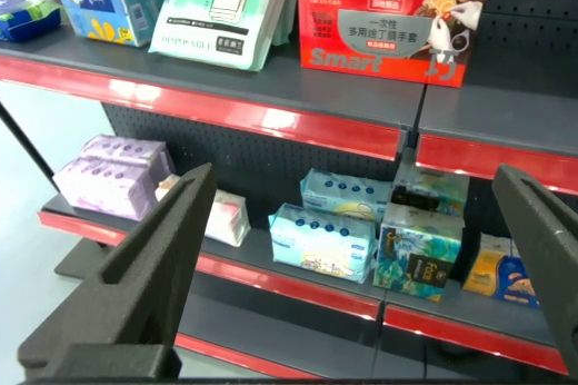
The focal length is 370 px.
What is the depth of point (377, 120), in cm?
44.4
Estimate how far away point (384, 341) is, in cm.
100.6
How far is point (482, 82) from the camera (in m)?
0.53
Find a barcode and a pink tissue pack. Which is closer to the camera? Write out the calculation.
Barcode: at (136, 10), depth ≈ 55.5 cm
Pink tissue pack: at (103, 186), depth ≈ 77.0 cm
Compare the depths: 55.5 < 77.0
Closer: barcode
